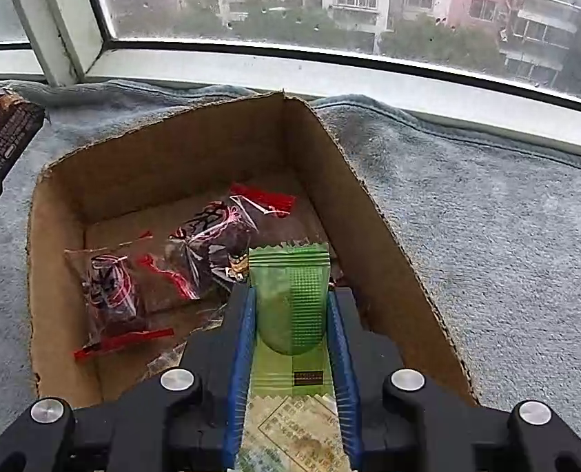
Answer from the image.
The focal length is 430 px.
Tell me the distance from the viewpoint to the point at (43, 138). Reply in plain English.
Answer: In this image, the depth of the point at (43, 138) is roughly 32.6 cm.
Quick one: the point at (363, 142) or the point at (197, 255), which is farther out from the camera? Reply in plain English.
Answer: Between the point at (197, 255) and the point at (363, 142), the object deeper in the scene is the point at (363, 142).
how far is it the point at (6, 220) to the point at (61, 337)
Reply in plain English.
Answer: In the real scene, the point at (6, 220) and the point at (61, 337) are separated by 15.0 cm, point to point.
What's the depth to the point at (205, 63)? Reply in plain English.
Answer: The point at (205, 63) has a depth from the camera of 33.8 cm.
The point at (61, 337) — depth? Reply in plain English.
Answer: In camera coordinates, the point at (61, 337) has a depth of 19.0 cm.
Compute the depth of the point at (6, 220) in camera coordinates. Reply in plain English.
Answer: From the viewpoint of this photo, the point at (6, 220) is 27.8 cm away.
